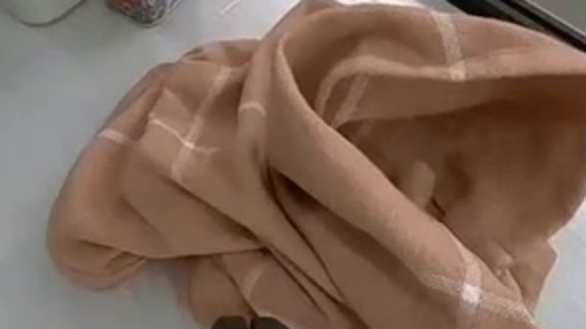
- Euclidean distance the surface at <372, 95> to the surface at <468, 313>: 4.3 in
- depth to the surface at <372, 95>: 12.3 in
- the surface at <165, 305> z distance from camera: 14.2 in
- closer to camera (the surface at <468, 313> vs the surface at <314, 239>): the surface at <468, 313>
